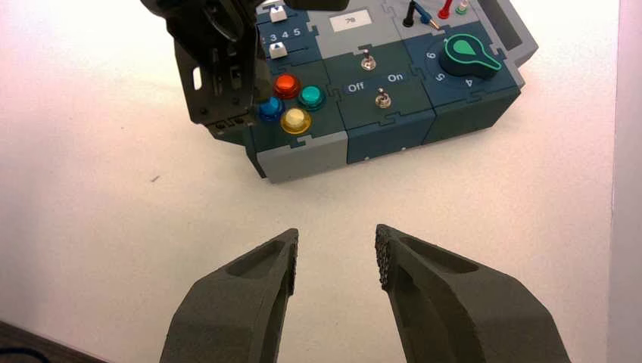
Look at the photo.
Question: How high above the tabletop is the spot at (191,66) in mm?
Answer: 201 millimetres

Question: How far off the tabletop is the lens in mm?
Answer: 391 millimetres

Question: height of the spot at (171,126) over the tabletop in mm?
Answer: 0 millimetres

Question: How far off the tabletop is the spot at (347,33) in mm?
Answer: 84 millimetres

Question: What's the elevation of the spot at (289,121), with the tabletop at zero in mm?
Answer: 94 millimetres

